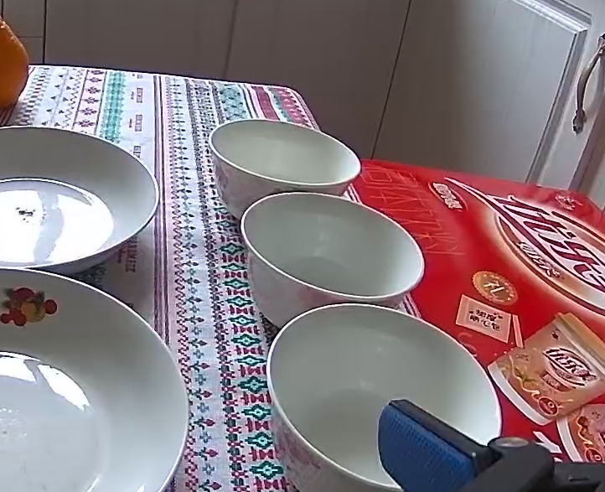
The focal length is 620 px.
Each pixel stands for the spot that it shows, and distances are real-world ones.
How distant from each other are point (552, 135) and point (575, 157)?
0.213ft

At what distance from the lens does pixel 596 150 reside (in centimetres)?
79.7

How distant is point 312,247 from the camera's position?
1.327 feet

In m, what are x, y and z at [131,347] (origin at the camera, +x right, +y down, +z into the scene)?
(-0.083, 0.050, 0.293)

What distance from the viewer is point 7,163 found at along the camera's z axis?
431 mm

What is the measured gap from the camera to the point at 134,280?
377mm

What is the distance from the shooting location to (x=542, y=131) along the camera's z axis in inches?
35.16

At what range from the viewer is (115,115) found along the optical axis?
0.573m

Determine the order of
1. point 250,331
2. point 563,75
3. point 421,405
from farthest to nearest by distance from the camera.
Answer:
point 563,75
point 250,331
point 421,405

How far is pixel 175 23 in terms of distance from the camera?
1.182 metres

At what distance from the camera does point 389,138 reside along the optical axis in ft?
4.619

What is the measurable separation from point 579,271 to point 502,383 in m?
0.200

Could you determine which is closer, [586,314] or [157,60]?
[586,314]

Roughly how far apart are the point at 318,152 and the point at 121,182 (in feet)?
0.513

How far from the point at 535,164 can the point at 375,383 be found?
712 millimetres

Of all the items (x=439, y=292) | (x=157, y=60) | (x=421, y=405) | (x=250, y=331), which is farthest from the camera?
(x=157, y=60)

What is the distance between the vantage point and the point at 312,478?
0.242 metres

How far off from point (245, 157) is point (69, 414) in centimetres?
26.6

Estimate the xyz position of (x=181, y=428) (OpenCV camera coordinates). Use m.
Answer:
(-0.049, 0.077, 0.250)

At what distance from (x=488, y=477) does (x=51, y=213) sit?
1.259ft

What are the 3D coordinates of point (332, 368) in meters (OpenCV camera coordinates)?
(0.016, 0.060, 0.305)

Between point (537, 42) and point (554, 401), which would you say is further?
point (537, 42)

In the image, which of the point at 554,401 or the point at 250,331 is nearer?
the point at 250,331
